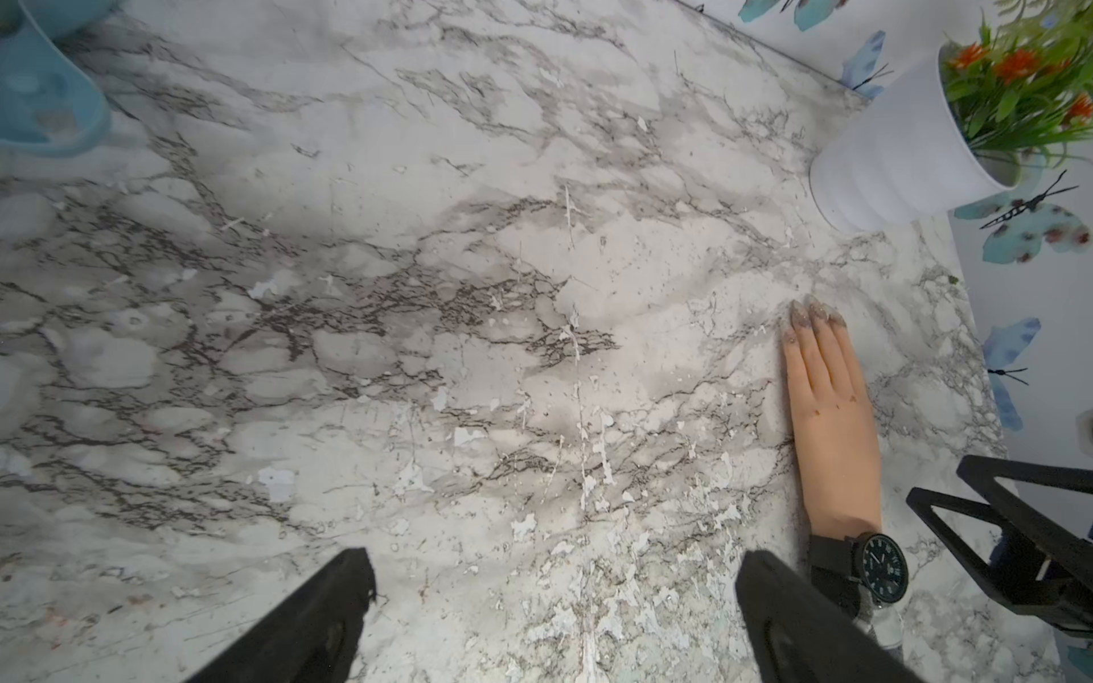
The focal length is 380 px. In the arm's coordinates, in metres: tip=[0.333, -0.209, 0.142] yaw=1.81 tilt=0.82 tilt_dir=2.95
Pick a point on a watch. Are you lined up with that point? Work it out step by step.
Watch: at (882, 558)
Spot straight below the gripper: (452, 506)
Offset right in the image ≈ 0.283 m
Offset up in the image ≈ -0.040 m
Image right, in the arm's axes = (cos(yaw), sin(yaw)) = (cos(1.81), sin(1.81)) = (-0.237, 0.972)
Image up, in the arm's axes = (-sin(yaw), cos(yaw)) = (-0.972, -0.237)
Move = offset right × image right + offset up × image up = 0.283 × (-0.237, 0.972) + (-0.040) × (-0.972, -0.237) = (-0.028, 0.285) m
New position = tip + move = (0.333, -0.209) + (-0.028, 0.285) = (0.305, 0.076) m
Length of the move = √((-0.028)² + 0.285²) = 0.286 m
Lined up (within 0.02 m)? 0.286 ≥ 0.02, so no
